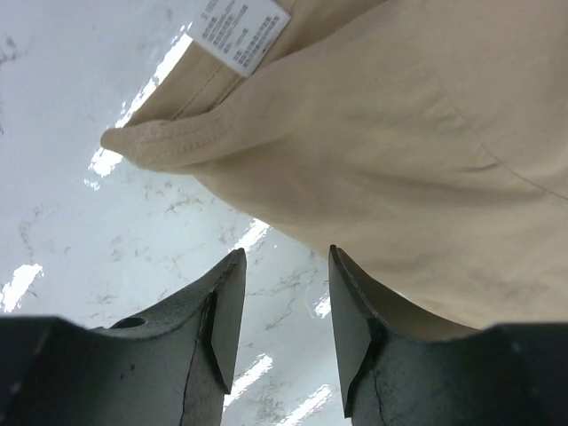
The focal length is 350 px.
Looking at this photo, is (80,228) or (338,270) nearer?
(338,270)

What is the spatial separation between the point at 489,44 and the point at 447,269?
121mm

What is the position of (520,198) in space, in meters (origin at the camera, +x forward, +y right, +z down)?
(0.197, 0.132, -0.009)

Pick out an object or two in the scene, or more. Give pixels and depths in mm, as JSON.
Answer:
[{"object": "tan cloth", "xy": [399, 133], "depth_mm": 173}, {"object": "white care label", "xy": [240, 30], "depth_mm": 148}]

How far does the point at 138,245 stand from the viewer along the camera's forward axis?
0.18 metres

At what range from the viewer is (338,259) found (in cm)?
13.3

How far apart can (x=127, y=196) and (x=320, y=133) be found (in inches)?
3.96

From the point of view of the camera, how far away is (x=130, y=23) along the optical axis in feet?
0.47

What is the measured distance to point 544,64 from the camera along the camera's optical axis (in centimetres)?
17.3

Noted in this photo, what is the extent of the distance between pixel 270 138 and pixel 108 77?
2.93 inches

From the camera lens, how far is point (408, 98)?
16.5 centimetres

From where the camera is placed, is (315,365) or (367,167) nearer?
(367,167)

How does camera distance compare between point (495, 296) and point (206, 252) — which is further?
point (495, 296)

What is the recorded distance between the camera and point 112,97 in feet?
0.50

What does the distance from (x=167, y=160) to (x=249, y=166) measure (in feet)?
0.12

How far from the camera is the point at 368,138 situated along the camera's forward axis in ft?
0.56

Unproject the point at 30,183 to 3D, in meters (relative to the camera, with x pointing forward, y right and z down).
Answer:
(0.163, -0.123, -0.015)

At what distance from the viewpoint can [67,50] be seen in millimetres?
143
